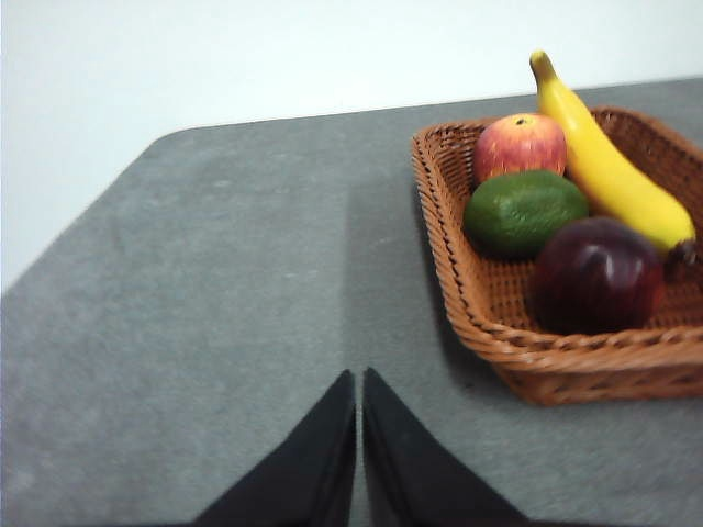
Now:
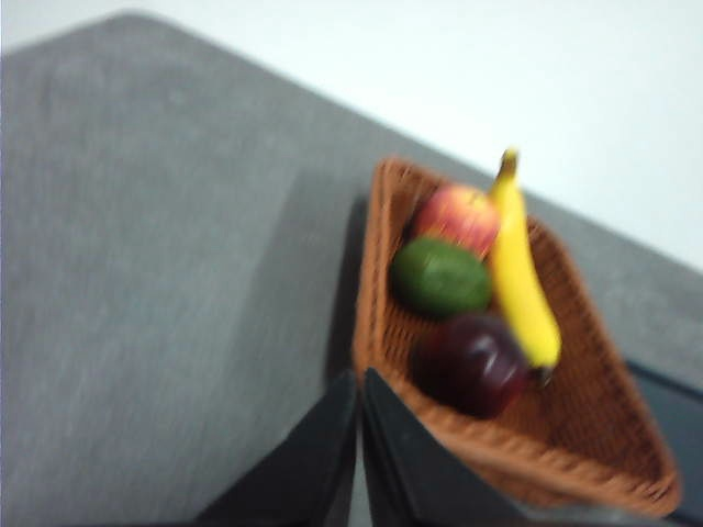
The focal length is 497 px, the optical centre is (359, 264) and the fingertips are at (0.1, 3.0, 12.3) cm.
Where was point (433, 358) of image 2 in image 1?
[546, 292]
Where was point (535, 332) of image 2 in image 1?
[652, 213]
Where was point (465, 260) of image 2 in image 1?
[540, 181]
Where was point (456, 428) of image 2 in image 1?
[597, 345]
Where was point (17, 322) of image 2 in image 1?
[150, 427]
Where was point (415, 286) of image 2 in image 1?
[497, 230]
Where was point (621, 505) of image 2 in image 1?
out of view
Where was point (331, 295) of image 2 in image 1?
[421, 283]
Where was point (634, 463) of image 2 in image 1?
out of view
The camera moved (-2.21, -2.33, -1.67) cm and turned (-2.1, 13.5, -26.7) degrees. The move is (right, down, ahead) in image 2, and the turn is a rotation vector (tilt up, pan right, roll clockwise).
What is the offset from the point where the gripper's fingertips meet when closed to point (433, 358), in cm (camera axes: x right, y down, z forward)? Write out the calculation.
In image 1: (546, 292)
Lens distortion: small
With the camera's turn undone = (546, 292) rotated by (2.1, -13.5, 26.7) degrees = (398, 324)
Shift in x = 398 - 433 = -35 px
Pixels from centre = 398 - 359 = 39 px
Depth = (focal length × move right - pixels from centre × move ahead) / shift = (497 × (-2.21) - 39 × (-1.67)) / (-35) = (-1098.37 - (-65.13)) / (-35) = -1033.24 / (-35) = 29.5 cm
Right of the camera = (x - centre x) × depth / focal length = (433 - 359) × 29.5 / 497 = 4.4 cm
Down from the camera = (y - centre y) × depth / focal length = (358 - 264) × 29.5 / 497 = 5.6 cm
From the fingertips = (right, down, depth) - fingertips = (4.4, 5.6, 29.5) - (0.1, 3.0, 12.3) = (4.3, 2.6, 17.2) cm
Between the fingers? no
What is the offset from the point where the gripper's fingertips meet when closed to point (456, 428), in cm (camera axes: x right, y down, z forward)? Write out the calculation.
In image 1: (597, 345)
Lens distortion: small
With the camera's turn undone = (597, 345) rotated by (2.1, -13.5, 26.7) degrees = (417, 387)
Shift in y = 387 - 428 = -41 px
Pixels from centre = 387 - 264 = 123 px
Depth = (focal length × move down - pixels from centre × move ahead) / shift = (497 × (-2.33) - 123 × (-1.67)) / (-41) = (-1158.01 - (-205.41)) / (-41) = -952.6 / (-41) = 23.2 cm
Right of the camera = (x - centre x) × depth / focal length = (456 - 359) × 23.2 / 497 = 4.5 cm
Down from the camera = (y - centre y) × depth / focal length = (428 - 264) × 23.2 / 497 = 7.7 cm
From the fingertips = (right, down, depth) - fingertips = (4.5, 7.7, 23.2) - (0.1, 3.0, 12.3) = (4.4, 4.7, 10.9) cm
Between the fingers? no
